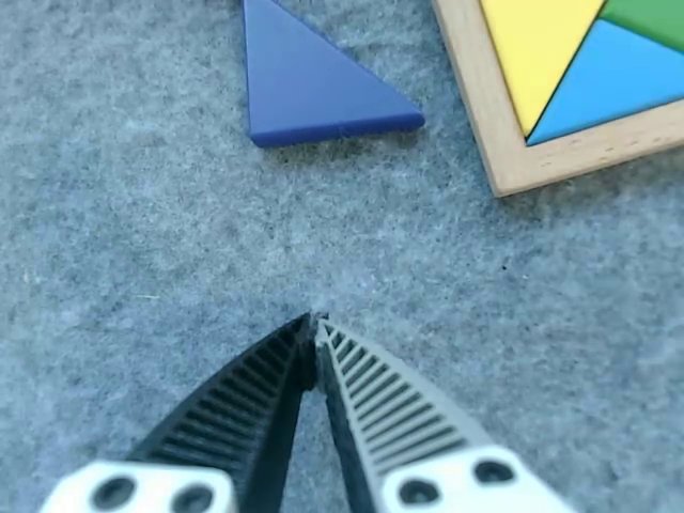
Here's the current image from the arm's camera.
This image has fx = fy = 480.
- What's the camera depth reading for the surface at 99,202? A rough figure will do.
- about 15 cm
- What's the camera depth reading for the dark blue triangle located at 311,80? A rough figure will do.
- about 13 cm
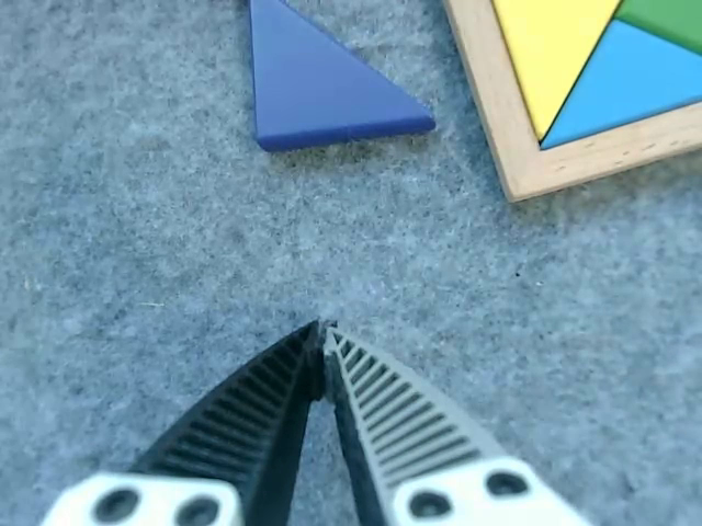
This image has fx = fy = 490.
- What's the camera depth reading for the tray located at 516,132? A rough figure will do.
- about 12 cm
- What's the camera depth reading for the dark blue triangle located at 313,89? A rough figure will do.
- about 13 cm
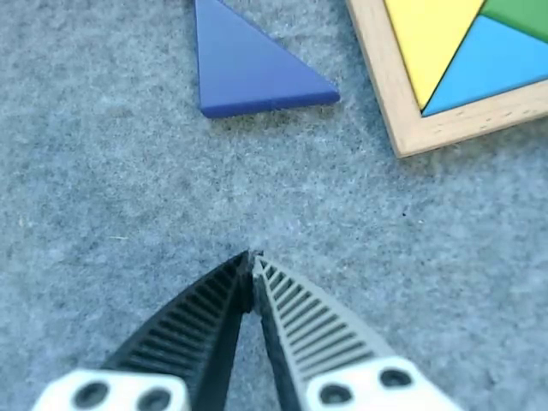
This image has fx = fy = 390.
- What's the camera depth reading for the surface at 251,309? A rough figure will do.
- about 12 cm
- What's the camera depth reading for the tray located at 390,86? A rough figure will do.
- about 12 cm
